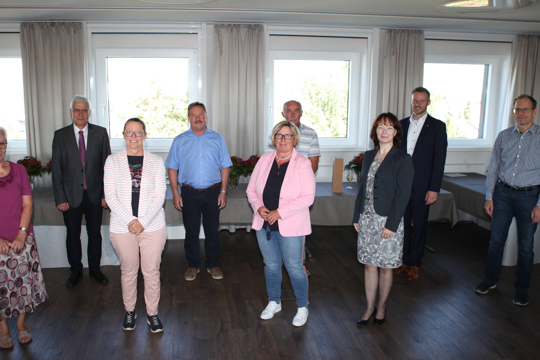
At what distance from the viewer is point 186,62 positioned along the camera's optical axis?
551cm

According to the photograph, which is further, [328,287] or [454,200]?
[454,200]

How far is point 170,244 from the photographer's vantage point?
16.3 feet

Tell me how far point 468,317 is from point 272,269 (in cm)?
164

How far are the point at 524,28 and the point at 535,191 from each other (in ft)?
10.9

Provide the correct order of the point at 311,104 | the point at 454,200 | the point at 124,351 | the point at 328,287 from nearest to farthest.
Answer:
the point at 124,351 → the point at 328,287 → the point at 454,200 → the point at 311,104

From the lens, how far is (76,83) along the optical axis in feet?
16.8

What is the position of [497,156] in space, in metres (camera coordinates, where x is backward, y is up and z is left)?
(-3.65, 0.21, -2.02)

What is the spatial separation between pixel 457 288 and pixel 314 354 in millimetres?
1793

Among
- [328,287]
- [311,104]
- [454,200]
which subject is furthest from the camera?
[311,104]

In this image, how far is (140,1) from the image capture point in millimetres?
4120

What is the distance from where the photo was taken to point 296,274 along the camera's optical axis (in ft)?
9.89

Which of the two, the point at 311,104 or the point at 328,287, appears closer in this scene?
the point at 328,287

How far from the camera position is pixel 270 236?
2933mm

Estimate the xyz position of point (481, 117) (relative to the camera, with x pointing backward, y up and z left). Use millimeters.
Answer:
(-6420, 981, -3293)

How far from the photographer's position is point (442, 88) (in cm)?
622

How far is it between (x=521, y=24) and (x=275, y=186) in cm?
456

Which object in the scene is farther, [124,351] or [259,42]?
[259,42]

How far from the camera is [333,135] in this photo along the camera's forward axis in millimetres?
6071

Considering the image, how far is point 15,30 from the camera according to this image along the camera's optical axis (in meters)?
5.11

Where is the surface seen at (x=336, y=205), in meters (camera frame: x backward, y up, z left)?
(-4.33, -0.27, -0.70)

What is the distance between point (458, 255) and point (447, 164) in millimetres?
1984

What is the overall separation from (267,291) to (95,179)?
71.0 inches
